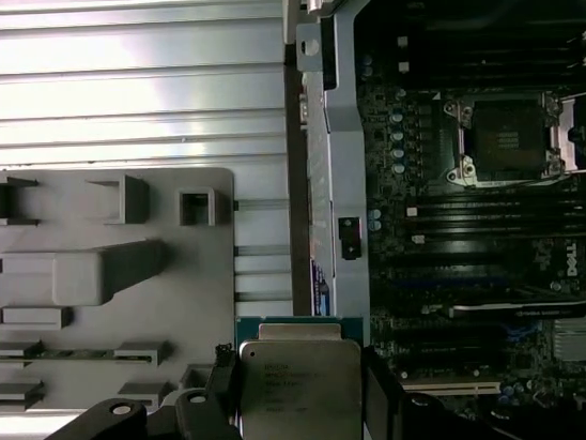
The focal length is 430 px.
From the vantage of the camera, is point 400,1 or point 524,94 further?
point 524,94

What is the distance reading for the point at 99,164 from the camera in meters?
0.363

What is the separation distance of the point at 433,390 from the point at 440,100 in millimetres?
234

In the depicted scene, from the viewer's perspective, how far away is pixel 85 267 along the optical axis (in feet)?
0.722

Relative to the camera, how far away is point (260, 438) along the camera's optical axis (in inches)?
5.79

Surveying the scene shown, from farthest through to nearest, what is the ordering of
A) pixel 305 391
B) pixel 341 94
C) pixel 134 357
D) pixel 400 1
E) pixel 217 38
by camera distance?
pixel 217 38
pixel 134 357
pixel 400 1
pixel 341 94
pixel 305 391

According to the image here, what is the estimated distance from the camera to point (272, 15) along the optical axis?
364mm

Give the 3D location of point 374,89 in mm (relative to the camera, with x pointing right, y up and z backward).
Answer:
(67, 107, -349)

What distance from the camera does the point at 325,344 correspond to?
0.148 metres

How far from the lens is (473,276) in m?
0.351

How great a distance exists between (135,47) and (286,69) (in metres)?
0.135

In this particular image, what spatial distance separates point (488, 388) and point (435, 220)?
0.454ft

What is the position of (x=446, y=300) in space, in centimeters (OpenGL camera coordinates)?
(10.3, -5.4, -28.8)

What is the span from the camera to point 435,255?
34.9 centimetres

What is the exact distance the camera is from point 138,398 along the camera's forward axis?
336mm

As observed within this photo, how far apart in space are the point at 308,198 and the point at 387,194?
0.065 meters

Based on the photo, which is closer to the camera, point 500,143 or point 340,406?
point 340,406

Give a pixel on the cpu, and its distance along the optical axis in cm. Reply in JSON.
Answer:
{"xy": [297, 383], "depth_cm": 14.7}
